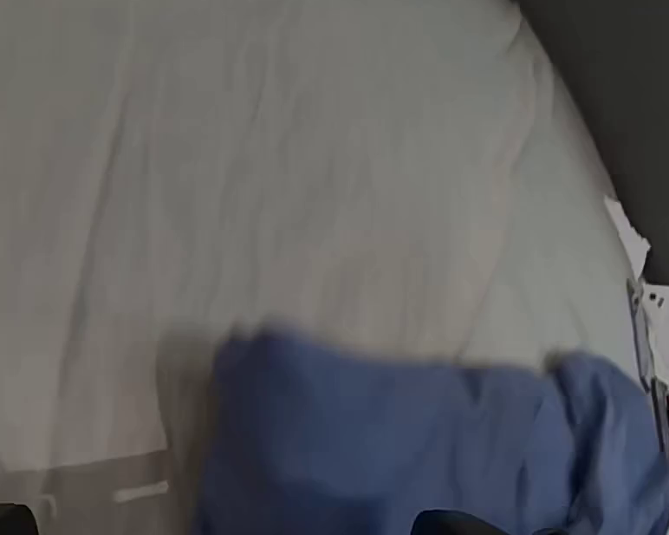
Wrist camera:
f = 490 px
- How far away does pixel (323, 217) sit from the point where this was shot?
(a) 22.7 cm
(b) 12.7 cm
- (a)
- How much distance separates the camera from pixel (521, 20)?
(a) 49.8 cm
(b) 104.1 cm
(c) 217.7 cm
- (b)
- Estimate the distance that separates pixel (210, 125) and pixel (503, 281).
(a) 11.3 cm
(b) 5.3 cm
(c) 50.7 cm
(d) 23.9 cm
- (d)
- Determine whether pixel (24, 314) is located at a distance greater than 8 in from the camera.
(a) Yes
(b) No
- (b)
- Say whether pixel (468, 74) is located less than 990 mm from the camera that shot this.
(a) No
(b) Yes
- (b)
